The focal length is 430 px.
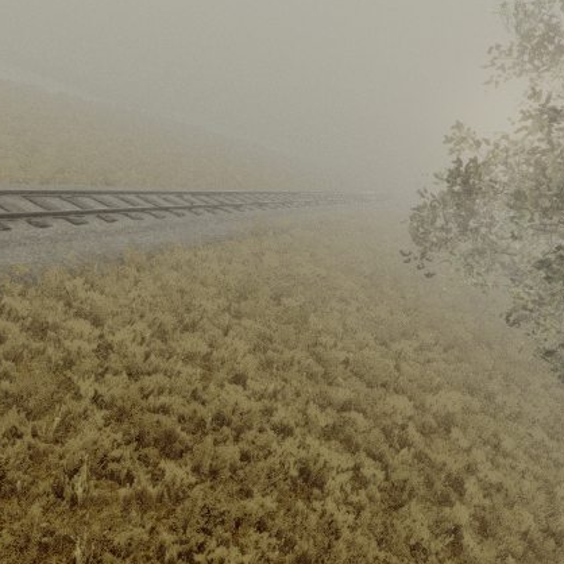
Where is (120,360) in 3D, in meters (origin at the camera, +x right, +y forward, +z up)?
(-2.89, 8.09, -1.43)

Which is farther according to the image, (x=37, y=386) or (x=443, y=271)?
(x=443, y=271)

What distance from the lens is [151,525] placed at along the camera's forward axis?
5162 mm

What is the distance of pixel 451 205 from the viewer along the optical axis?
14.9 m

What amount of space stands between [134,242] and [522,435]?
1133 cm

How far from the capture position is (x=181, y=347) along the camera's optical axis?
8692mm

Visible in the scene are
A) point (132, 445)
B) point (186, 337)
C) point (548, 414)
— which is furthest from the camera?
point (548, 414)

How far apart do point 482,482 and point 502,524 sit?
116cm

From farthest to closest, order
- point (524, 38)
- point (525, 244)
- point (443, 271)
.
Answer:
1. point (443, 271)
2. point (525, 244)
3. point (524, 38)

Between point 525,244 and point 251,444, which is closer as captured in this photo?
point 251,444

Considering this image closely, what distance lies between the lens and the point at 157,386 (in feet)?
24.9

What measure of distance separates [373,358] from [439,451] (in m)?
2.89

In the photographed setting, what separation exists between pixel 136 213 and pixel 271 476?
35.2 feet

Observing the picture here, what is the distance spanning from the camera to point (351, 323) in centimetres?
1316

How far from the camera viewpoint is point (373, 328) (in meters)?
13.3

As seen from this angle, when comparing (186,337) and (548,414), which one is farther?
(548,414)

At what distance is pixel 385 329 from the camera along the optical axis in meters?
13.3

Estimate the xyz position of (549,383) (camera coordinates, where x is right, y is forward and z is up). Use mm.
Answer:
(8664, 13387, -3282)

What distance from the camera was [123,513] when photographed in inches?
222

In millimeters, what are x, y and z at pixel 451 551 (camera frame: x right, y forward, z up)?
(2634, 6563, -4155)

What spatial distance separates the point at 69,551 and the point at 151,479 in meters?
1.31
